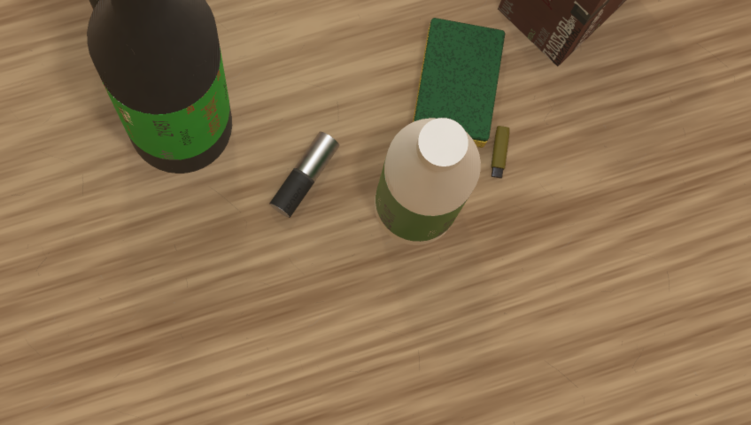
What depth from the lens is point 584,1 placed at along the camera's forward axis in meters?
0.825

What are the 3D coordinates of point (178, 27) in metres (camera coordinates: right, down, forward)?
(-0.110, -0.103, 0.691)

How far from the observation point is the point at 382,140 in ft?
3.012

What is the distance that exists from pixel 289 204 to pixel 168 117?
0.148 m

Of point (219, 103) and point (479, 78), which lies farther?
point (479, 78)

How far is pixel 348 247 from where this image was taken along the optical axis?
2.951 ft

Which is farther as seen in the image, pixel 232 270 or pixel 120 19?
pixel 232 270

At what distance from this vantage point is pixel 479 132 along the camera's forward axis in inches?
35.38

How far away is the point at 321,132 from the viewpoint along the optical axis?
90.1cm

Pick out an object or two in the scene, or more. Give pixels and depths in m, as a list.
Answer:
- battery [305,174]: 0.890 m
- plug [499,151]: 0.914 m

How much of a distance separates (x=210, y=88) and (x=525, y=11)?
0.876ft

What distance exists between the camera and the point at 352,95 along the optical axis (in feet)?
3.031

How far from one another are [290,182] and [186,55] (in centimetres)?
20.0

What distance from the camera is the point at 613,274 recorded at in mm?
908

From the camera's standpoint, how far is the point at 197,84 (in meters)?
0.734

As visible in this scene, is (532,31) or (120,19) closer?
(120,19)

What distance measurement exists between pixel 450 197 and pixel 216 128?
17.6 cm

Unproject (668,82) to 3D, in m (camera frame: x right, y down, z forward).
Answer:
(0.223, -0.099, 0.942)
